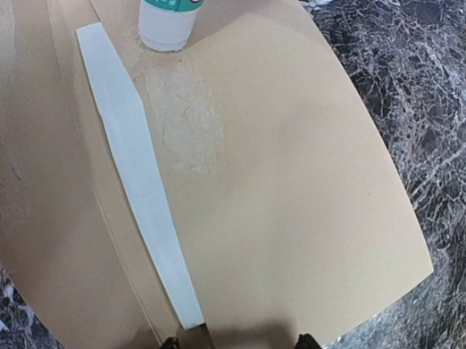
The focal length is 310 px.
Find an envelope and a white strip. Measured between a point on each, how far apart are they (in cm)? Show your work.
Envelope: at (300, 236), depth ≈ 10.5 cm
White strip: at (118, 99), depth ≈ 10.7 cm
Gap in the image plane ≈ 8.4 cm
Depth gap = 10.7 - 10.5 = 0.2 cm
Distance = √(gap in the image plane² + depth gap²) = √(8.4² + 0.2²) = 8.4 cm
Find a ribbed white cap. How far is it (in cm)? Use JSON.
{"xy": [165, 29], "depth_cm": 9.7}
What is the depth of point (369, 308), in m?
0.104
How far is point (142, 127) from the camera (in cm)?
10.6
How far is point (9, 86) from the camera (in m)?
0.104
